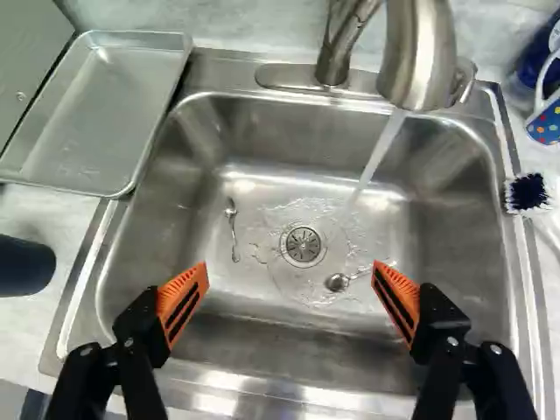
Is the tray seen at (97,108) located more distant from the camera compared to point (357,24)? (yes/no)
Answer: Yes.
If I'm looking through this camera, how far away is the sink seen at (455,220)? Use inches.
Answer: About 14.5 inches.
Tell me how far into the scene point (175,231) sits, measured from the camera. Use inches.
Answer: Looks like 15.8 inches.
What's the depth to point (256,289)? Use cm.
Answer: About 47.7 centimetres.
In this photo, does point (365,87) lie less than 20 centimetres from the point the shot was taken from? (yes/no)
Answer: No.
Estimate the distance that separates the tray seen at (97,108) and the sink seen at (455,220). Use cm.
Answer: It's about 65.3 centimetres.
